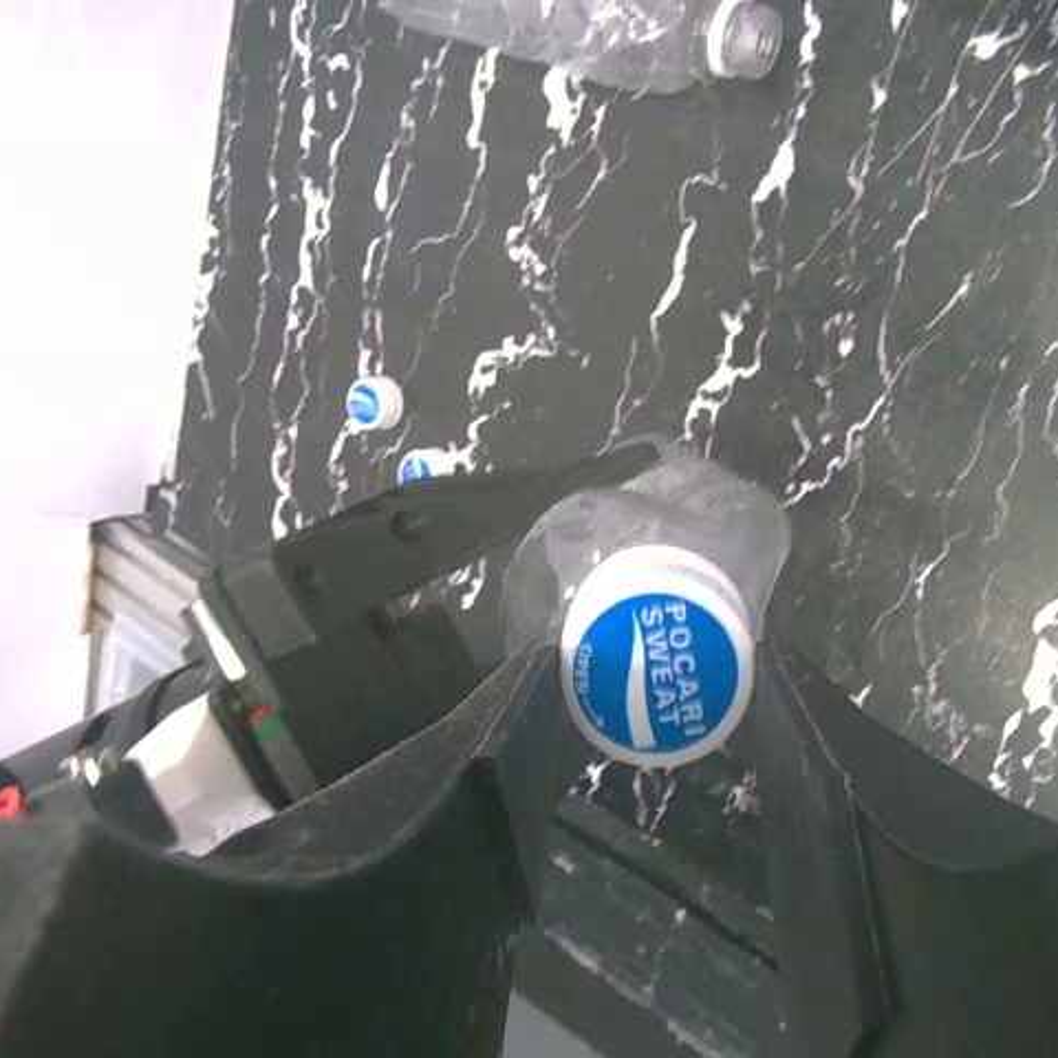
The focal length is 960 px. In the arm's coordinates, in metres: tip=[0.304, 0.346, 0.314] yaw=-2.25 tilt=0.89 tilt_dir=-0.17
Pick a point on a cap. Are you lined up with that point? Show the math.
Cap: pixel (657, 629)
Where the gripper would land, going straight down: (657, 660)
Gap right in the image ≈ 0.005 m
Gap up in the image ≈ 0.008 m
Image right, in the arm's axes = (cos(yaw), sin(yaw)) = (cos(-2.25), sin(-2.25)) = (-0.628, -0.778)
Image up, in the arm's axes = (-sin(yaw), cos(yaw)) = (0.778, -0.628)
Move = gap right · image right + gap up · image up = 0.005 · (-0.628, -0.778) + 0.008 · (0.778, -0.628) = (0.003, -0.009) m
Goal = tip + move = (0.304, 0.346) + (0.003, -0.009) = (0.307, 0.337) m
Distance to move = √(0.003² + (-0.009)²) = 0.009 m
Lined up (within 0.02 m)? 0.009 < 0.02, so yes
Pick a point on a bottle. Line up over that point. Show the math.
Bottle: pixel (644, 45)
Where the gripper would land, going straight down: (657, 660)
Gap right in the image ≈ -0.150 m
Gap up in the image ≈ 0.197 m
Image right, in the arm's axes = (cos(yaw), sin(yaw)) = (cos(-2.25), sin(-2.25)) = (-0.628, -0.778)
Image up, in the arm's axes = (-sin(yaw), cos(yaw)) = (0.778, -0.628)
Move = gap right · image right + gap up · image up = -0.150 · (-0.628, -0.778) + 0.197 · (0.778, -0.628) = (0.247, -0.007) m
Goal = tip + move = (0.304, 0.346) + (0.247, -0.007) = (0.551, 0.339) m
Distance to move = √(0.247² + (-0.007)²) = 0.247 m
Lined up before the move (within 0.02 m)? 0.247 ≥ 0.02, so no
